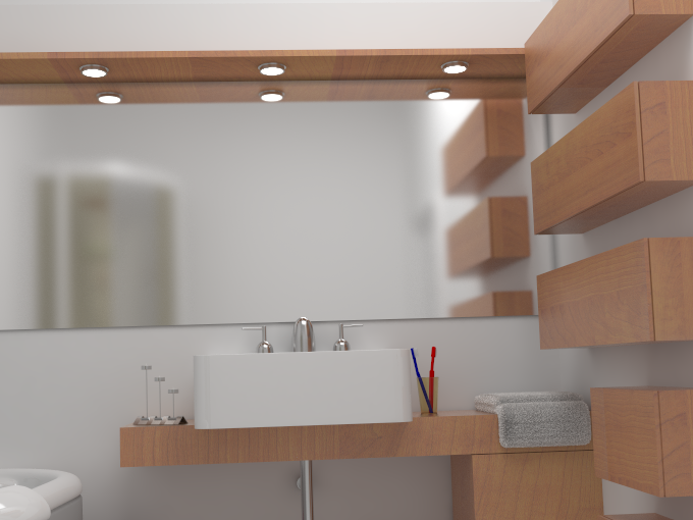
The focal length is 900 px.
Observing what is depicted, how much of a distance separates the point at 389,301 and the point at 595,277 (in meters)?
0.95

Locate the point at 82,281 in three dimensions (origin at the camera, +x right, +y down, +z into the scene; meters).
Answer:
(-0.94, 0.08, 3.18)

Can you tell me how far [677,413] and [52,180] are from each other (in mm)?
2220

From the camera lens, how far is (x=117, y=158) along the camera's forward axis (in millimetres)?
3242

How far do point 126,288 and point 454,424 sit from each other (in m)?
1.24

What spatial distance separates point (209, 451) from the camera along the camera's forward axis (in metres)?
2.80

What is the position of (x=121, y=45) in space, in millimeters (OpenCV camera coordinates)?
(-785, -749, 3163)

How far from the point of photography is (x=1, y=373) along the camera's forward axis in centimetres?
312

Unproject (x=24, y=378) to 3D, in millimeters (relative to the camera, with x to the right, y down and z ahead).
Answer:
(-1127, 416, 3129)

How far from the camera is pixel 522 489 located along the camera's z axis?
2.88 m

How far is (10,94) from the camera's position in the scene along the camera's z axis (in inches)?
127

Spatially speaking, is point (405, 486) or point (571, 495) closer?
point (571, 495)

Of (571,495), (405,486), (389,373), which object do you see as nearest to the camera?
(389,373)

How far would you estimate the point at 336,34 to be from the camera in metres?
3.23

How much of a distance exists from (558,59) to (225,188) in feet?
4.06

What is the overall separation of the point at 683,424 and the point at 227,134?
6.19 ft

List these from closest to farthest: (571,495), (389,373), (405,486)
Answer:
(389,373) → (571,495) → (405,486)

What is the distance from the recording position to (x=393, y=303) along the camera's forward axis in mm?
3265

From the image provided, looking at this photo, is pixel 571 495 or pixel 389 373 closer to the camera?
pixel 389 373

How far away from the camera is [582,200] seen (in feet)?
8.45

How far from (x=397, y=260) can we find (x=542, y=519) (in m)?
1.02

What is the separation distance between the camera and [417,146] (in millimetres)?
3345

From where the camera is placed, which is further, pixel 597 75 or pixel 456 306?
pixel 456 306
